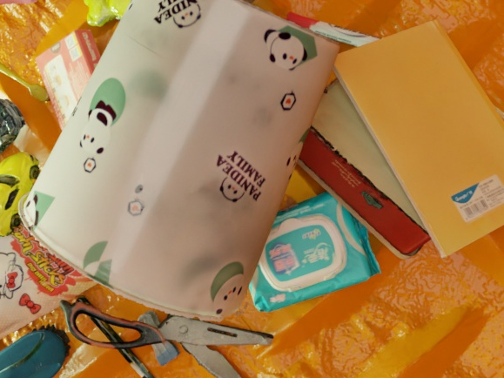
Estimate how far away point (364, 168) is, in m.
0.727
